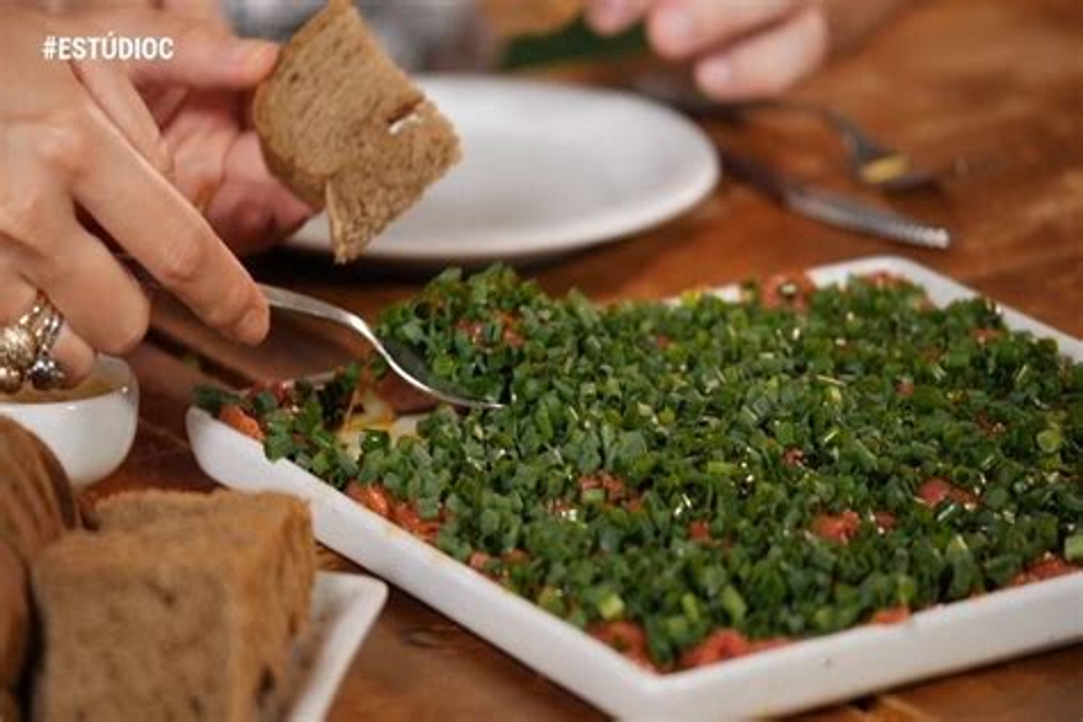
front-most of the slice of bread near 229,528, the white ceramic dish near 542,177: the slice of bread
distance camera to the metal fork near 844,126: 5.5 feet
